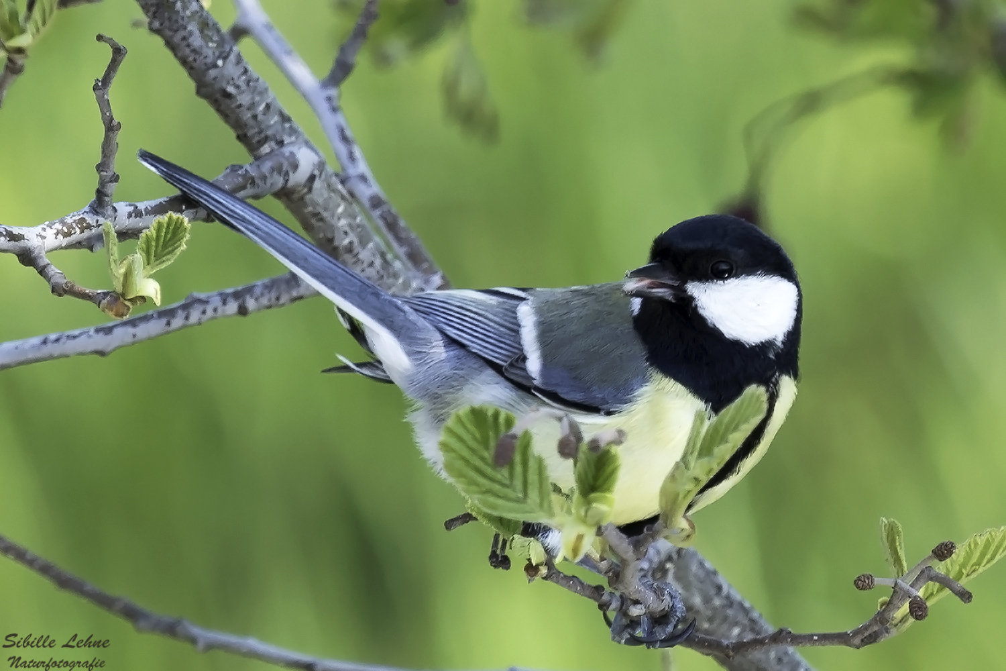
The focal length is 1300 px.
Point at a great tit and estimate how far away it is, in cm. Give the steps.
Location: (577, 341)
Opposite edges: (139, 155), (793, 376)
Apparent size = sqrt((793 - 139)^2 + (376 - 155)^2) = 690 px
Physical size: about 12.0 cm
Distance = focal length * physical size / apparent size = 1300 * 12.0 / 690 = 22.6 cm
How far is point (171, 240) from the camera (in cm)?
16.4
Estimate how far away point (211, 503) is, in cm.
31.2
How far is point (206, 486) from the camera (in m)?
0.313
